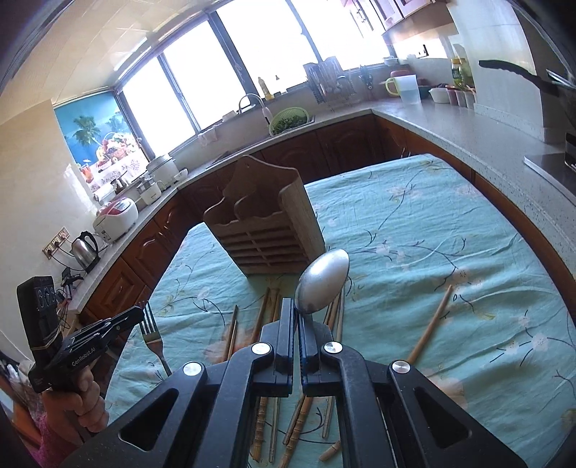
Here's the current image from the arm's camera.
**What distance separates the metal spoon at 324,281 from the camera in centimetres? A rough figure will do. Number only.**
10

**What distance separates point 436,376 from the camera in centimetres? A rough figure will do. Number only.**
14

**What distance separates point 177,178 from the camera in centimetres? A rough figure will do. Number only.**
147

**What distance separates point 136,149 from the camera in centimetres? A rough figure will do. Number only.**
162

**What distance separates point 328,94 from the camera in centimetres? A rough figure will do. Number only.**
118

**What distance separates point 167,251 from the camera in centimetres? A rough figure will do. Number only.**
120

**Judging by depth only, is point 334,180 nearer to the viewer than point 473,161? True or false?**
False.

